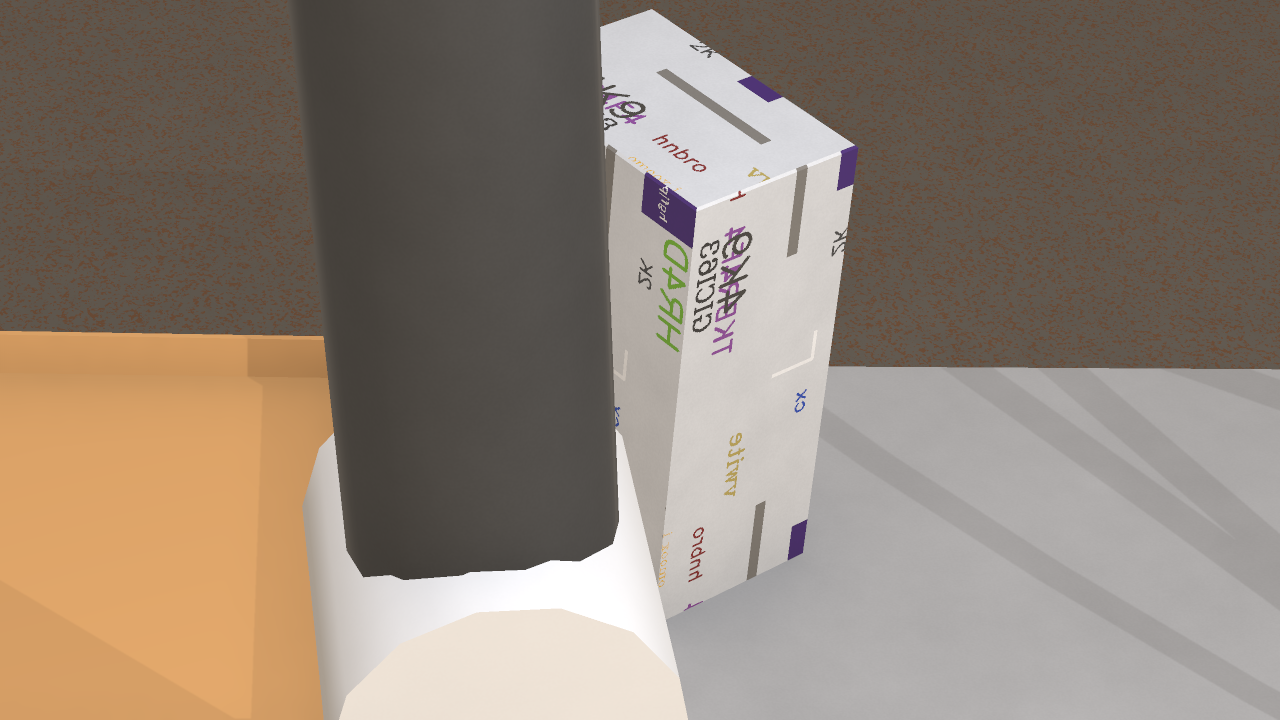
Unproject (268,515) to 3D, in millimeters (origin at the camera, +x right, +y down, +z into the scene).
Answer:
(-128, 53, 1073)

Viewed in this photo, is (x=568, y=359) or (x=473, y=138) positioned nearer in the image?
(x=473, y=138)

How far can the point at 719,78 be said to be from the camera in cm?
101.1

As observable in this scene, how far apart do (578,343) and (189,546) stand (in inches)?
13.40

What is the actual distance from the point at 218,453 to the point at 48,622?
0.10m

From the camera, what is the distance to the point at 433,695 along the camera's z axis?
0.78 metres

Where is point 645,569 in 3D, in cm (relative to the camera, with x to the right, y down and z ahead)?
(0.1, 5.5, 81.6)

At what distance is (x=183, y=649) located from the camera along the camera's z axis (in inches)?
39.96

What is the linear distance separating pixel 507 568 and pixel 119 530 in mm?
317

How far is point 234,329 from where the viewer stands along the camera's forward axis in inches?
101.80

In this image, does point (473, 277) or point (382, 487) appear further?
point (382, 487)

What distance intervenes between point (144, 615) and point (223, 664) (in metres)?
0.04

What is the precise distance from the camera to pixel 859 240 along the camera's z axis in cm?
276.4

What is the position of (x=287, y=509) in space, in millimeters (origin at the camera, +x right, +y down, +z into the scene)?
(-121, 51, 1077)

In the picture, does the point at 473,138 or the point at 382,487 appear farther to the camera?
the point at 382,487

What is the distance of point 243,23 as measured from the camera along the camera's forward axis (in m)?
2.99

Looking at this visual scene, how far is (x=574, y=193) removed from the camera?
2.389 ft

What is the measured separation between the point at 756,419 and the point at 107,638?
0.732 ft

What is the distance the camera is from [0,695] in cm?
99.1

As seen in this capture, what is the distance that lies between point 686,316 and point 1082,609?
0.643 ft

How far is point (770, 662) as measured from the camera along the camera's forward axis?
103.6 cm
